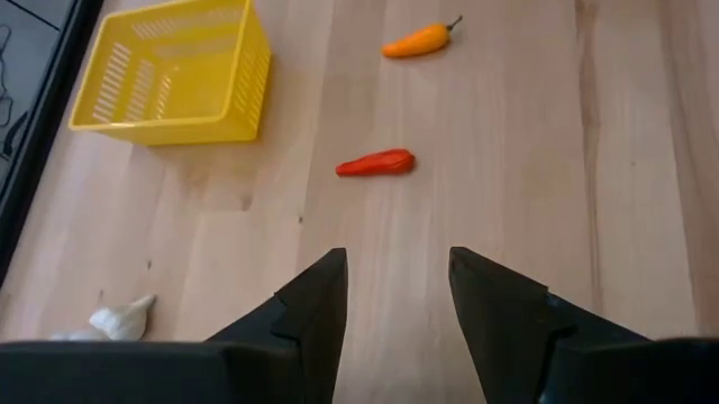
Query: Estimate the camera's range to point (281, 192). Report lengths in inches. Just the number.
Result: 11.1
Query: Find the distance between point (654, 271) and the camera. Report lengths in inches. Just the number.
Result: 7.9
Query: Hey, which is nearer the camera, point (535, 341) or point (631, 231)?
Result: point (535, 341)
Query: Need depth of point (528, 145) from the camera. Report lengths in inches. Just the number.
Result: 9.5
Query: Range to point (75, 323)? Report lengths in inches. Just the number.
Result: 11.7
